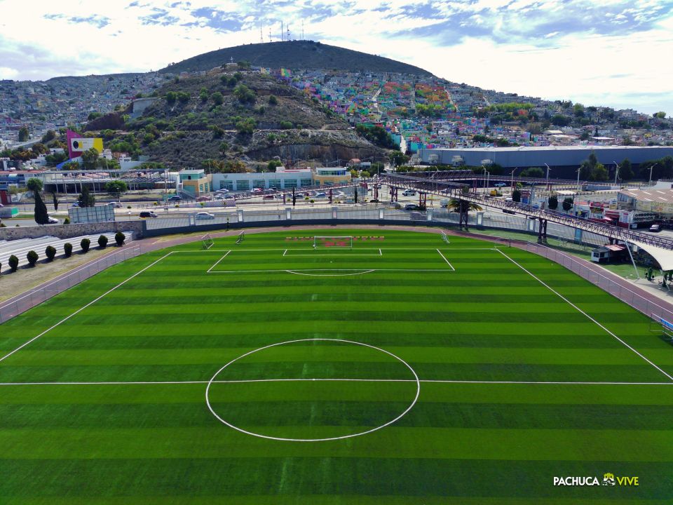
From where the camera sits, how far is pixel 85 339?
115ft

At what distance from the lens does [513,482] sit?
20156 millimetres

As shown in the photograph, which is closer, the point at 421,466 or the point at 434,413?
the point at 421,466

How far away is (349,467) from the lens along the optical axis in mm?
21172

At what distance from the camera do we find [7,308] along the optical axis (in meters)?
40.2

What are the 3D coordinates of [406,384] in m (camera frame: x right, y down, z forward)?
(4.25, 7.96, 27.98)

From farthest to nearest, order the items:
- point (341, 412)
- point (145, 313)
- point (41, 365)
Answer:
point (145, 313), point (41, 365), point (341, 412)

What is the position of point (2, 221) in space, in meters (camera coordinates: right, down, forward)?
(-56.02, -5.11, 77.88)

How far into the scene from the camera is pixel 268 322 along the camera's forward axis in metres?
37.2

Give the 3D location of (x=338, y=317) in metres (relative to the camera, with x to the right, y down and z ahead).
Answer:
(0.20, 5.31, 38.06)

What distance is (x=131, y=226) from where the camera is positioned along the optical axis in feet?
229

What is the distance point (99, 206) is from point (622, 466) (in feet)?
239

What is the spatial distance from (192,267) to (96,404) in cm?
2830

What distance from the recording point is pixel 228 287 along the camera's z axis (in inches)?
1811

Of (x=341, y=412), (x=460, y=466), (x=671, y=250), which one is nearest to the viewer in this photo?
(x=460, y=466)

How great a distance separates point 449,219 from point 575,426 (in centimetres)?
5577

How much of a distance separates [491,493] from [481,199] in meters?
64.5

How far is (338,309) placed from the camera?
39719 millimetres

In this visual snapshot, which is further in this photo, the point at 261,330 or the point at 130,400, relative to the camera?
the point at 261,330

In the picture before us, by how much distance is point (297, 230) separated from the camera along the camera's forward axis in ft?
242

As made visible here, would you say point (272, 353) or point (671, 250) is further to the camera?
point (671, 250)

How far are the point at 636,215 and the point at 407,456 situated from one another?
67888 mm

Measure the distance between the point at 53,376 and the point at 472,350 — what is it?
90.6ft
